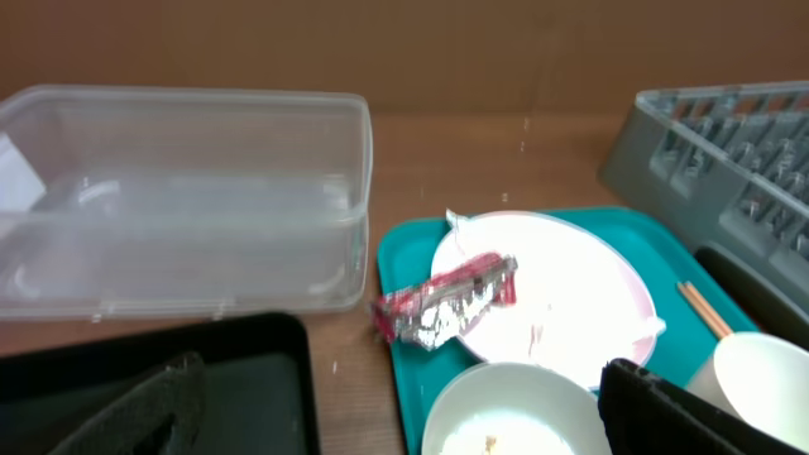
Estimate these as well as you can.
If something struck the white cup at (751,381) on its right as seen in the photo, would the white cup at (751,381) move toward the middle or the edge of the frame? the middle
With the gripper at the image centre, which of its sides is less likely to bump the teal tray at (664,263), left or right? left
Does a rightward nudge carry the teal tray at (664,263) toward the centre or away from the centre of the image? away from the centre
